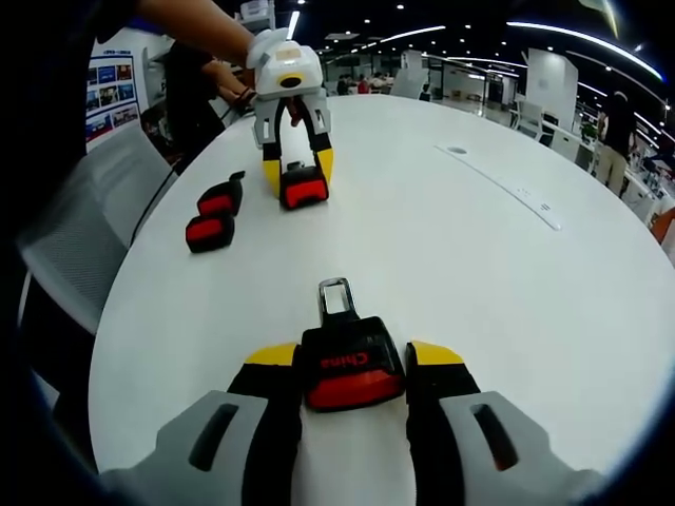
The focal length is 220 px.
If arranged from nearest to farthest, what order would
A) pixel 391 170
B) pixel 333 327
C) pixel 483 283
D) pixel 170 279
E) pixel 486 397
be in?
pixel 486 397, pixel 333 327, pixel 483 283, pixel 170 279, pixel 391 170

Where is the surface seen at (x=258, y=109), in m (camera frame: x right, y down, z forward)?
(-0.103, -0.169, 0.218)

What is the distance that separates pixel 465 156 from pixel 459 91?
6.450 meters

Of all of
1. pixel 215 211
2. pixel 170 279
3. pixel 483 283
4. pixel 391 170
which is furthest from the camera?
pixel 391 170

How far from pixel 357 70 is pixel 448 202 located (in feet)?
21.705

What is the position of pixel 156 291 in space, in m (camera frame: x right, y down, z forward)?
(-0.189, 0.043, 0.163)

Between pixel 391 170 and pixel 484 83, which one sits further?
pixel 484 83

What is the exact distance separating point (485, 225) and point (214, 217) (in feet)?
0.916

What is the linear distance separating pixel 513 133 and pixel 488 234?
28.38 inches

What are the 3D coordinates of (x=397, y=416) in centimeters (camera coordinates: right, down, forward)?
(2.8, 8.9, 9.1)

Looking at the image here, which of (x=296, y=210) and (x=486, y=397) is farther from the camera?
(x=296, y=210)

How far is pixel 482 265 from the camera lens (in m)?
0.164

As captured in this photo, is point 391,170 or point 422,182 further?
point 391,170

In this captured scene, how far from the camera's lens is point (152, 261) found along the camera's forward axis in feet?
0.644

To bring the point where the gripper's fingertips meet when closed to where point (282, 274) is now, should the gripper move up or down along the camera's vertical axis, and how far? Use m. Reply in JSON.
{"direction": "up", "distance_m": 0.041}

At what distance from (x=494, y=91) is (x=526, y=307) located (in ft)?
21.835

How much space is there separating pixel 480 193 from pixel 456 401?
27.5 centimetres

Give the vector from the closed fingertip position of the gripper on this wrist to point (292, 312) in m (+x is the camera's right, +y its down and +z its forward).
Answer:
(-0.040, -0.018, 0.021)

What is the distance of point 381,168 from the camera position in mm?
314

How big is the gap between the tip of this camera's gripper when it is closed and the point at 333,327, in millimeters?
23

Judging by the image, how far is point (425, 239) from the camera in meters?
0.192

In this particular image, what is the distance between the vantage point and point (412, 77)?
3.982 ft

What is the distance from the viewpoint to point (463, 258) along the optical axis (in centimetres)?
17.1

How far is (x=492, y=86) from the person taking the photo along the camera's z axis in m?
3.669

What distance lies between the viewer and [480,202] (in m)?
0.235

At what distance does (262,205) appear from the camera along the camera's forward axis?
0.848 ft

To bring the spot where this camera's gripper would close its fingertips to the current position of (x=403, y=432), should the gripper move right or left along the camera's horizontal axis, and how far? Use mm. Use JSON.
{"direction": "right", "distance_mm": 27}
